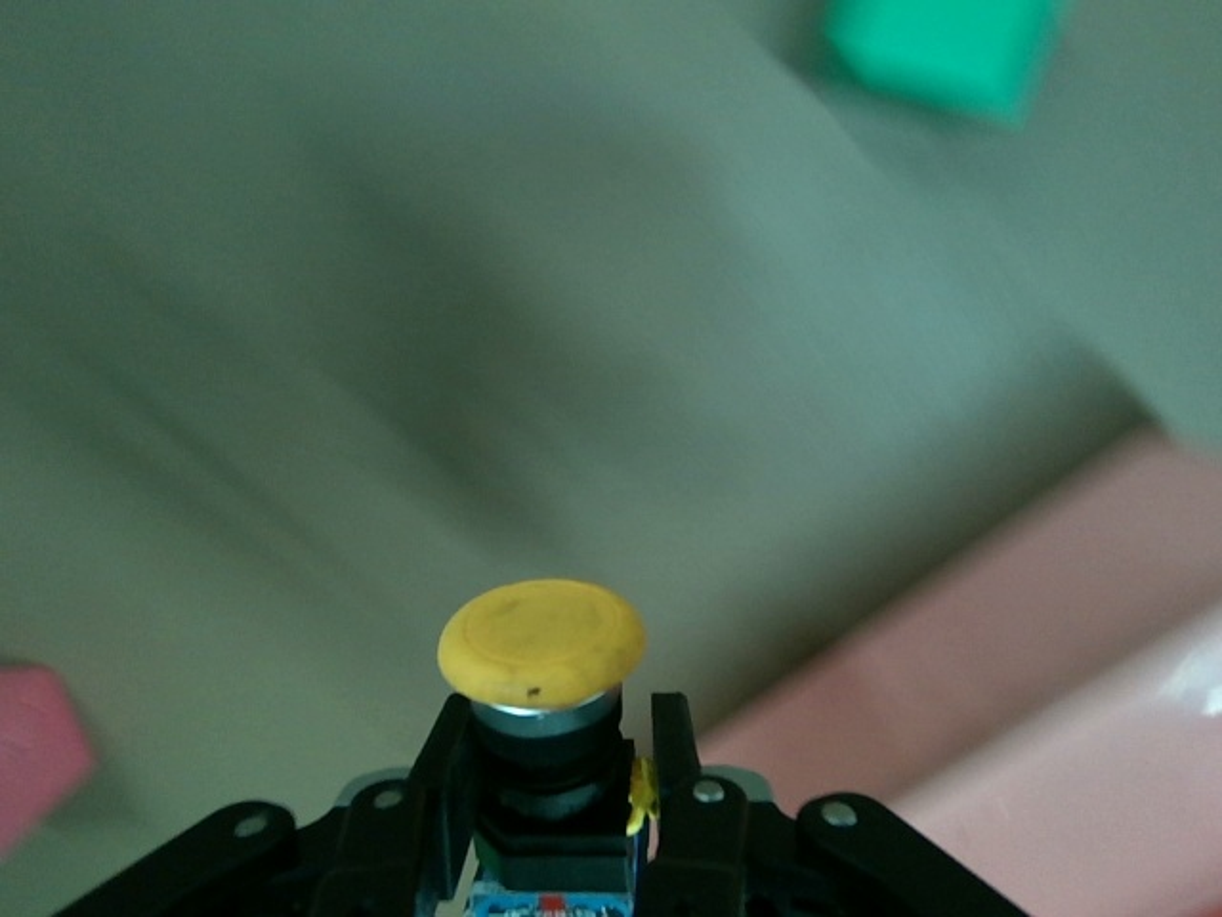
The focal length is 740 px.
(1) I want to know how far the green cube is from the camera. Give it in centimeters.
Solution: 19.3 centimeters
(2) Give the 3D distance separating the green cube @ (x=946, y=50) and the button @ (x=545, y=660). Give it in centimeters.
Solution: 18.5 centimeters
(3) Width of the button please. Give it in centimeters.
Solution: 3.9 centimeters
